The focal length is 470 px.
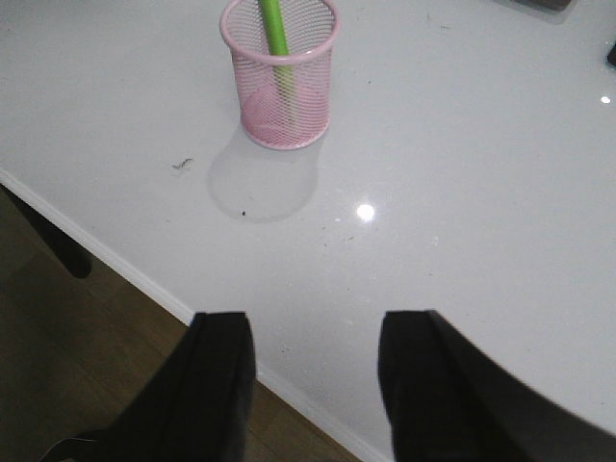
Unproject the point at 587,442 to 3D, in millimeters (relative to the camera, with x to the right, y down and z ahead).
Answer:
(41, 32, 69)

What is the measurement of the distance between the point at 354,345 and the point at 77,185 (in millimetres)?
260

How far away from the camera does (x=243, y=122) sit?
41.5cm

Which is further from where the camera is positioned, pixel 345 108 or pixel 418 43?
pixel 418 43

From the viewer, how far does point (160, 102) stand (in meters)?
0.447

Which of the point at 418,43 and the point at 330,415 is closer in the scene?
the point at 330,415

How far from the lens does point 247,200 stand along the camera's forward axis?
1.269 feet

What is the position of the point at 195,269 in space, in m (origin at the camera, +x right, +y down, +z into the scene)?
(-0.082, 0.037, 0.355)

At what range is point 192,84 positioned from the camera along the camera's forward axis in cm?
45.9

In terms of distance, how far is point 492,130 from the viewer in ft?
1.396

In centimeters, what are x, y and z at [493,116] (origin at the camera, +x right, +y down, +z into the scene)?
(17.1, -9.4, 43.5)

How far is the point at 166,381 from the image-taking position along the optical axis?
0.088 meters

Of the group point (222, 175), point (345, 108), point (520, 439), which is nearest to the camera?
point (520, 439)

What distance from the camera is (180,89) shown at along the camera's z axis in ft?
1.493

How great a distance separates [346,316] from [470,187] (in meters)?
0.155

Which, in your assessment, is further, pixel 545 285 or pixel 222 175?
pixel 222 175

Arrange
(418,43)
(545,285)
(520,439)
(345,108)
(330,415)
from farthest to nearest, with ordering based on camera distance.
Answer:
(418,43)
(345,108)
(545,285)
(330,415)
(520,439)

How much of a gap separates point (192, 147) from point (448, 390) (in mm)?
366

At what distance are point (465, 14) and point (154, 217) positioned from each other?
0.388 metres

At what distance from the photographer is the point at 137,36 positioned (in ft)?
1.630

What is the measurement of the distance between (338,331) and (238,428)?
245mm

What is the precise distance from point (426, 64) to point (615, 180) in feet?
0.650

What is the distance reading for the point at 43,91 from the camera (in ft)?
1.490
